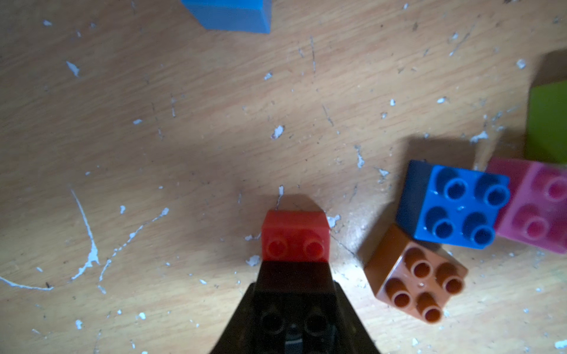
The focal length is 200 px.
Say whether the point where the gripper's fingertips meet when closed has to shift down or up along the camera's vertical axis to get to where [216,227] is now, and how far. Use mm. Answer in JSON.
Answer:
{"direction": "up", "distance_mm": 25}

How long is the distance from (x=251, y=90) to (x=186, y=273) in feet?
0.34

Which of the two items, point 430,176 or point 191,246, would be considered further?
point 191,246

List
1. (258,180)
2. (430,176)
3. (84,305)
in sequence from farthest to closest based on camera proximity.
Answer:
(84,305) → (258,180) → (430,176)

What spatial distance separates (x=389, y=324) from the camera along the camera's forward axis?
120mm

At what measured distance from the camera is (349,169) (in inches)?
3.98

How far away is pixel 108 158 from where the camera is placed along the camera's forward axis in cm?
10.4

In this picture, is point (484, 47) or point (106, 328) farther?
point (106, 328)

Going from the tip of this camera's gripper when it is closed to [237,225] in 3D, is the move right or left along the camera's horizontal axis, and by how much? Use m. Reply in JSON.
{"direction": "left", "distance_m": 0.029}

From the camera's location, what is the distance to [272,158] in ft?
0.33

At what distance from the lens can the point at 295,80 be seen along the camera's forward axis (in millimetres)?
93

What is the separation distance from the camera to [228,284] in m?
0.12

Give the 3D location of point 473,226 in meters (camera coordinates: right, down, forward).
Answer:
(0.076, 0.018, 0.082)

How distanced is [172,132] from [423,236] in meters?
0.13

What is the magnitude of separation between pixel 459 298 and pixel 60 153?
232mm

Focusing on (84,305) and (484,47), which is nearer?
(484,47)

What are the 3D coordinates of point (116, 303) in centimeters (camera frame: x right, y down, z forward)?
(-10.8, 7.2, 12.3)

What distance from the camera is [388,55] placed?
90 millimetres

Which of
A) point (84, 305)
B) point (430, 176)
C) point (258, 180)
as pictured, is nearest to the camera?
point (430, 176)

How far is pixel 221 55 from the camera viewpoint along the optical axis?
0.09 m

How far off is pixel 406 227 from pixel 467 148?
4.8 cm

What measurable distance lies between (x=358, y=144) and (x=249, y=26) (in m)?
0.07

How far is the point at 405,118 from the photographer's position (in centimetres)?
9.5

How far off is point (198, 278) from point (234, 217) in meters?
0.04

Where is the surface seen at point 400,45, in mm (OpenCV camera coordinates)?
(49, -56, 89)

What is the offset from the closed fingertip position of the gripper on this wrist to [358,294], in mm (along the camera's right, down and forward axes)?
(40, 13, 21)

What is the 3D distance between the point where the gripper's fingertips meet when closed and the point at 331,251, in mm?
31
